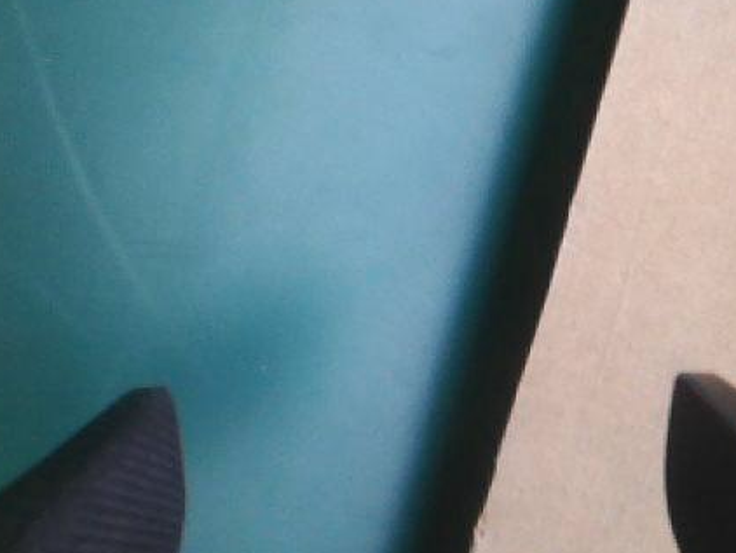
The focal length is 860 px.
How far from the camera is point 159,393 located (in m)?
0.12

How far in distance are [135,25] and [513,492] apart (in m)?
0.15

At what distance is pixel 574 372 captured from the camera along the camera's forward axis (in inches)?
9.03

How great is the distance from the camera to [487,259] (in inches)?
8.67

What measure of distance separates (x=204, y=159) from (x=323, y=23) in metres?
0.04

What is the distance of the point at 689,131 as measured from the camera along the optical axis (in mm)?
241

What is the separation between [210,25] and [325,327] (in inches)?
2.94

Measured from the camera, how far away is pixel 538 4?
8.78 inches

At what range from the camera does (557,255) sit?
0.744 ft

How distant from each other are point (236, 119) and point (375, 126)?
0.03 meters

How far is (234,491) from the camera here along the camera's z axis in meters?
0.20

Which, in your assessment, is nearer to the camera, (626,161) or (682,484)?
(682,484)

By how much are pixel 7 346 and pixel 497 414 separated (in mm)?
116

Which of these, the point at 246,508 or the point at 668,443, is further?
the point at 246,508

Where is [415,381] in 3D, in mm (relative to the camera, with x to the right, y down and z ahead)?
(12, 26, 214)

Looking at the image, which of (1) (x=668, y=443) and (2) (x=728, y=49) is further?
(2) (x=728, y=49)

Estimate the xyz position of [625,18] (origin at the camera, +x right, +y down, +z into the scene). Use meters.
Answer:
(0.071, -0.072, 0.232)

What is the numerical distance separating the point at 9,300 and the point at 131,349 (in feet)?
0.09

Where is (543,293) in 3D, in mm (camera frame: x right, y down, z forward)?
(46, 5, 226)

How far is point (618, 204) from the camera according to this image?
0.765ft

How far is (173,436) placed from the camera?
119 mm
